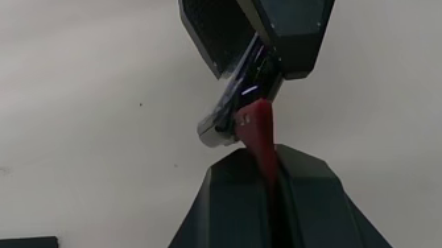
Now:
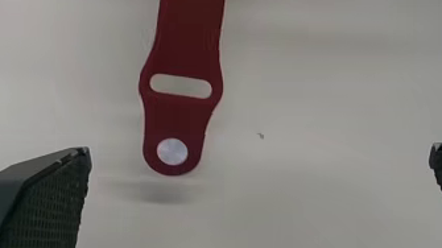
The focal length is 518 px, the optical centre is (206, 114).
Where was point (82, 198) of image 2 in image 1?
on the gripper
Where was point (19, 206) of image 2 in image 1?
on the gripper
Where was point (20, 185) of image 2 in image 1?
on the gripper
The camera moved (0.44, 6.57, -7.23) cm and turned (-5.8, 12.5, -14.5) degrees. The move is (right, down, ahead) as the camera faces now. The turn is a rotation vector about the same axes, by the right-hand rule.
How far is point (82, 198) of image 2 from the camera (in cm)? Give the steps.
In image 1: it moves with the camera, so can't triangulate
Depth by eye ≈ 9.9 cm
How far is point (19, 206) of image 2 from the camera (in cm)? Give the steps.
In image 1: it moves with the camera, so can't triangulate
Depth by eye ≈ 6.9 cm
